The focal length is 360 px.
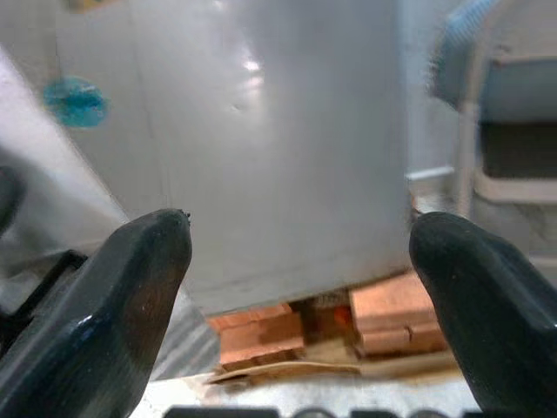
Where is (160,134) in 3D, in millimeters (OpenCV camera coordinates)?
(-154, -94, 458)

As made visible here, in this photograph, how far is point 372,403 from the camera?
0.744m

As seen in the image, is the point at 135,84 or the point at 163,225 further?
the point at 135,84

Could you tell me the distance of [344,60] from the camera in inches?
16.60

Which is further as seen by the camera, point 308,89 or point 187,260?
point 308,89

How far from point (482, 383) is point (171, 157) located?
1.517 feet

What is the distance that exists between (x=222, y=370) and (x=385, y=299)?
41.9 centimetres

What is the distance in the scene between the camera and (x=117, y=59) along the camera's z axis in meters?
0.395

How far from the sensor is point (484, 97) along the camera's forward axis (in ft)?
1.853

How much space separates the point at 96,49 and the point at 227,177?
21.8cm

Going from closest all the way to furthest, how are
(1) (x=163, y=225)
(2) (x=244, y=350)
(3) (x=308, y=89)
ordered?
1. (1) (x=163, y=225)
2. (3) (x=308, y=89)
3. (2) (x=244, y=350)

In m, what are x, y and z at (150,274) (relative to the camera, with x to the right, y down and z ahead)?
(-0.027, 0.014, 0.073)

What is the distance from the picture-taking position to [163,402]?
2.792ft

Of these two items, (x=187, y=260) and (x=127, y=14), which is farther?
(x=127, y=14)

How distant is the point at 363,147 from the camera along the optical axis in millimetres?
503

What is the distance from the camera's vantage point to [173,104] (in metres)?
0.434

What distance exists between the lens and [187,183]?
0.510m

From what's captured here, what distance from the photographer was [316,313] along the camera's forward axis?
91.1cm

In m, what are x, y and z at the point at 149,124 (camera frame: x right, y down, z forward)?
(-0.165, -0.105, 0.447)

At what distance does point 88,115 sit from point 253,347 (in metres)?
0.606

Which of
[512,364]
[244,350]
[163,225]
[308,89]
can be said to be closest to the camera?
[512,364]

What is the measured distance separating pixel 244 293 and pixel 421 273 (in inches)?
24.67

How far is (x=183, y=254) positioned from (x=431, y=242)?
0.066m
